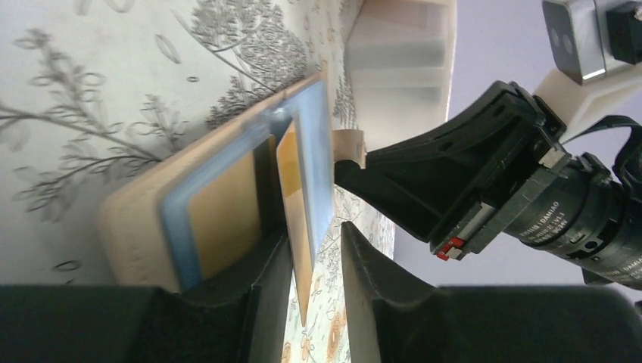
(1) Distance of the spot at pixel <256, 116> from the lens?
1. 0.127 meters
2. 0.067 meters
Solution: 1
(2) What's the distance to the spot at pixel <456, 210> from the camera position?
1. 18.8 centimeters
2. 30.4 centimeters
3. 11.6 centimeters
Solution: 1
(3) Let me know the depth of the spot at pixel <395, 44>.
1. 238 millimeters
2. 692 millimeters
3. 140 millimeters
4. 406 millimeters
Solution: 1
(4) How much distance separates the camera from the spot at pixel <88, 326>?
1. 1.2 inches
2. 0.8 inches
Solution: 1
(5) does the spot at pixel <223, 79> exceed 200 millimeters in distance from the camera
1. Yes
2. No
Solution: 2
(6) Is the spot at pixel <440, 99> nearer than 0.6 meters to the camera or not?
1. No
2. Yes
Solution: 2
